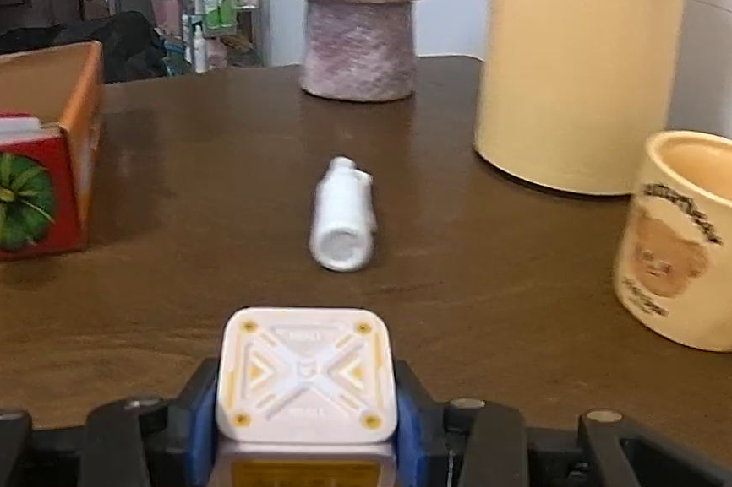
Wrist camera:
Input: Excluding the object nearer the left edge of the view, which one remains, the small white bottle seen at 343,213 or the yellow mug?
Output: The yellow mug
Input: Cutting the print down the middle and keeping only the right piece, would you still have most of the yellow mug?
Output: Yes
